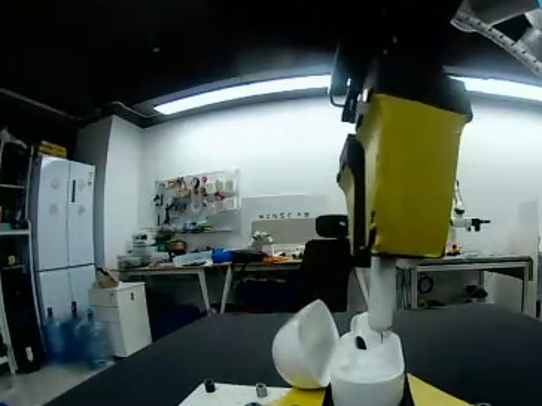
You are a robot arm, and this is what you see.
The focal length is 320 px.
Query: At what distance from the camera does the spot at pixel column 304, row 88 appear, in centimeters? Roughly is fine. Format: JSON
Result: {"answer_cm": 304}
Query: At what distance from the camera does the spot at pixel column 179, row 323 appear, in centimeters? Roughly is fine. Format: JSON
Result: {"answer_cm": 277}
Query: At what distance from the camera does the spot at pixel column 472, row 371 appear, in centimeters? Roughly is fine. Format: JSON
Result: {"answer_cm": 26}
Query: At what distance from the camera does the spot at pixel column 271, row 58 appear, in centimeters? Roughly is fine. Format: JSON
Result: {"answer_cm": 306}
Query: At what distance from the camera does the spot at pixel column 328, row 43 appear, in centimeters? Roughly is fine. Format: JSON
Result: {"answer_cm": 292}
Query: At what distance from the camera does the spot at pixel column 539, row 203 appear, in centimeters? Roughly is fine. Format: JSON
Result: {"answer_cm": 240}
